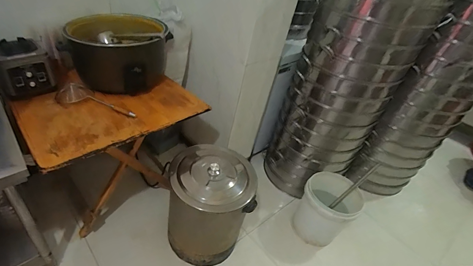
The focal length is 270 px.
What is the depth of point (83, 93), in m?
1.219
